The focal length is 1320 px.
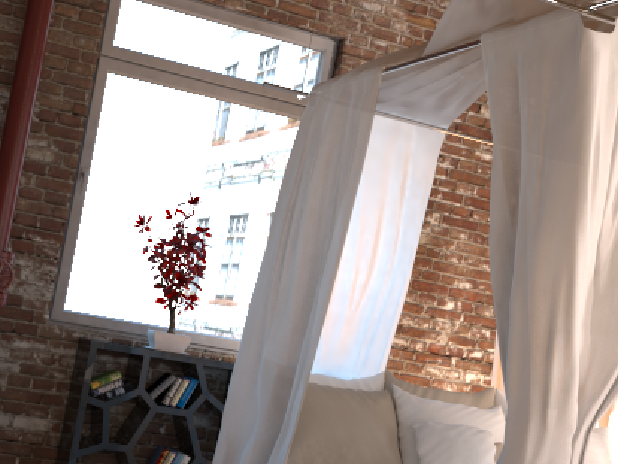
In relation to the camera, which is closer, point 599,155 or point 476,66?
point 599,155

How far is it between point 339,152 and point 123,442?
213 cm

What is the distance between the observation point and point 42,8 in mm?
6476

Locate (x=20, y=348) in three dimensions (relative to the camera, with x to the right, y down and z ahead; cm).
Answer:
(-143, 58, 665)

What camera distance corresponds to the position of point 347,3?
7.31 m

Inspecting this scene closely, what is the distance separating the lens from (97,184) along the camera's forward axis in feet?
22.6

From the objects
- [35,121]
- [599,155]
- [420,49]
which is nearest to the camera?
[599,155]

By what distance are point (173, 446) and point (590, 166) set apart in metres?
3.80

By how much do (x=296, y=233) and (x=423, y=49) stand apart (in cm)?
93

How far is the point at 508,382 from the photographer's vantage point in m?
3.81

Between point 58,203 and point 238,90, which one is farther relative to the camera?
point 238,90

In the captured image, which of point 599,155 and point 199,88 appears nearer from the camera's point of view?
point 599,155

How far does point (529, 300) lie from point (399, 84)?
2.13 m

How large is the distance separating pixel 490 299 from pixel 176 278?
1.96 m

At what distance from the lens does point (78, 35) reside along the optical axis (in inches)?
267

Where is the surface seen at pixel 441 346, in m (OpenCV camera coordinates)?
(0.76, 0.66, 7.48)

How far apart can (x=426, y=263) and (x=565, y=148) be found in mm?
3711

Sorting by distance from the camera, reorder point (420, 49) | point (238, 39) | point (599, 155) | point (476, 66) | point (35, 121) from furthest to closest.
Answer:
1. point (238, 39)
2. point (35, 121)
3. point (476, 66)
4. point (420, 49)
5. point (599, 155)

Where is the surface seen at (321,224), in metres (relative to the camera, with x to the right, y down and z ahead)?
(0.05, -0.03, 5.39)

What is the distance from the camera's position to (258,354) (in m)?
5.64

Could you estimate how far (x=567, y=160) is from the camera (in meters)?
3.75

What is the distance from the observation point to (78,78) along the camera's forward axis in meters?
6.78

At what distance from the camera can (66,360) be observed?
22.1 feet
